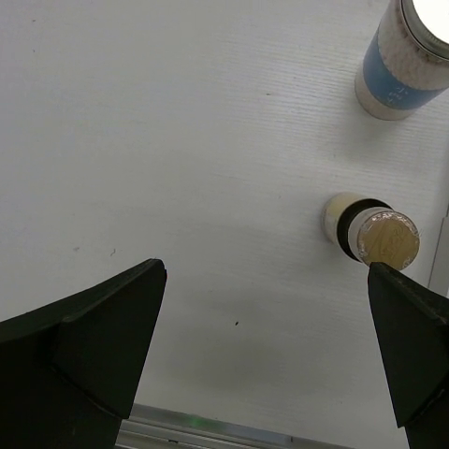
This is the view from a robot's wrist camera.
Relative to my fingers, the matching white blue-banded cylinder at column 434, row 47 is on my right.
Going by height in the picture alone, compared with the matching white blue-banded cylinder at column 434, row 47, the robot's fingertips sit lower.
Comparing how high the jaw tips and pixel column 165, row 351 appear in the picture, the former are higher.
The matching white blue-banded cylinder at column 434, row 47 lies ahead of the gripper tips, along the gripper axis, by 8.4 cm.
